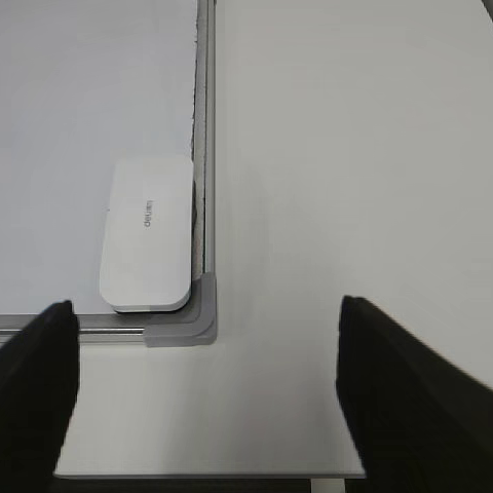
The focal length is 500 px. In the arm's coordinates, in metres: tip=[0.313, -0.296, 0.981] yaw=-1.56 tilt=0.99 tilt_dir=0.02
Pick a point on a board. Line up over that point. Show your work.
Board: pixel (33, 225)
Spot straight below the gripper: (207, 458)
Gap right in the image ≈ -0.131 m
Gap up in the image ≈ 0.166 m
Image right, in the arm's axes = (cos(yaw), sin(yaw)) = (cos(-1.56), sin(-1.56)) = (0.011, -1.000)
Image up, in the arm's axes = (-sin(yaw), cos(yaw)) = (1.000, 0.011)
Move = gap right · image right + gap up · image up = -0.131 · (0.011, -1.000) + 0.166 · (1.000, 0.011) = (0.165, 0.133) m
Goal = tip + move = (0.313, -0.296) + (0.165, 0.133) = (0.478, -0.163) m
Length of the move = √(0.165² + 0.133²) = 0.212 m
Lined up to begin with (within 0.02 m)? 0.212 ≥ 0.02, so no
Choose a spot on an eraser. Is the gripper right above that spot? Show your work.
Eraser: pixel (147, 241)
Spot straight below the gripper: (207, 458)
Gap right in the image ≈ -0.041 m
Gap up in the image ≈ 0.135 m
Image right, in the arm's axes = (cos(yaw), sin(yaw)) = (cos(-1.56), sin(-1.56)) = (0.011, -1.000)
Image up, in the arm's axes = (-sin(yaw), cos(yaw)) = (1.000, 0.011)
Move = gap right · image right + gap up · image up = -0.041 · (0.011, -1.000) + 0.135 · (1.000, 0.011) = (0.135, 0.042) m
Goal = tip + move = (0.313, -0.296) + (0.135, 0.042) = (0.448, -0.254) m
Length of the move = √(0.135² + 0.042²) = 0.141 m
Lined up (within 0.02 m)? 0.141 ≥ 0.02, so no
